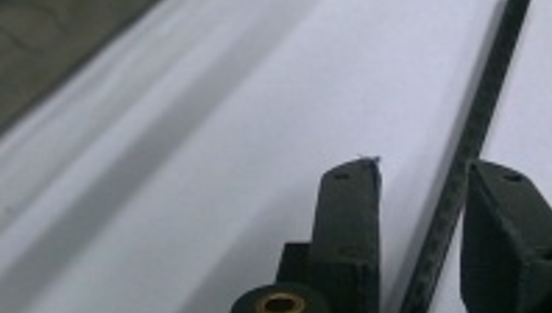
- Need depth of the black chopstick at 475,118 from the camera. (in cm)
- The camera is 14.6 cm from the black chopstick at 475,118.
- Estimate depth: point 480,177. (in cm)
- Its depth is about 9.2 cm.
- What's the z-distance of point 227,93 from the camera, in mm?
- Roughly 151 mm from the viewpoint.
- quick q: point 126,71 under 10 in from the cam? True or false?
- True
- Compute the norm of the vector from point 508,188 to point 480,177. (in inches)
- Straight line: 0.2 in.
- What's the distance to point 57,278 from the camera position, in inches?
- Looks like 5.1 in.
